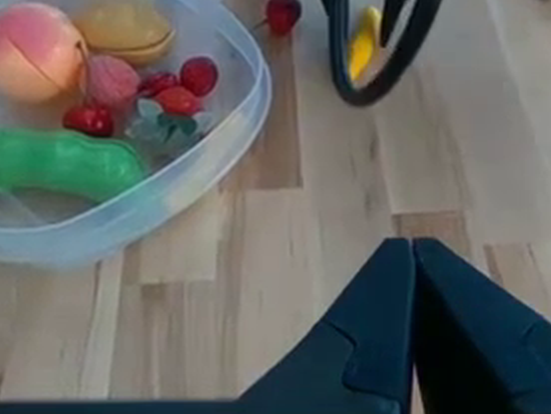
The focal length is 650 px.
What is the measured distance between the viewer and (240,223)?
0.327 metres

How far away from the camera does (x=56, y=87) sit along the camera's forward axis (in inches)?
13.28

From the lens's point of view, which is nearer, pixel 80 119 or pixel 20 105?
pixel 80 119

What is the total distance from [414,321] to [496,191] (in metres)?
0.272

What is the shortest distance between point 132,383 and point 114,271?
54 millimetres

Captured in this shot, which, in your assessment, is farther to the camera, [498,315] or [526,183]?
[526,183]

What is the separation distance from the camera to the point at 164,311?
30.4 cm

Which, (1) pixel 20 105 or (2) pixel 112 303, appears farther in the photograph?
(1) pixel 20 105

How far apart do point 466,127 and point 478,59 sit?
5.6 cm

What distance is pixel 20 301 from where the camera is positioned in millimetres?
308

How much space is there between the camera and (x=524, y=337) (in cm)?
7.0

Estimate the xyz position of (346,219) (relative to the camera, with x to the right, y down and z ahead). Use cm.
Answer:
(3.6, 0.6, 32.7)

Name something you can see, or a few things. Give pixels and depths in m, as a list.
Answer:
- peach-like fruit (28,49): 0.327 m

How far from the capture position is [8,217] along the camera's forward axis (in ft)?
1.071

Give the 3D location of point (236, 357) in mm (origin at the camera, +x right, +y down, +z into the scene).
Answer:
(-16, 64, 291)

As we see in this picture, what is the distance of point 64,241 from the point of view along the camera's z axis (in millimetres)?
299

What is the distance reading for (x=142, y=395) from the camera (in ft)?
0.930

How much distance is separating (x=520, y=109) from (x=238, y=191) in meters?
0.169
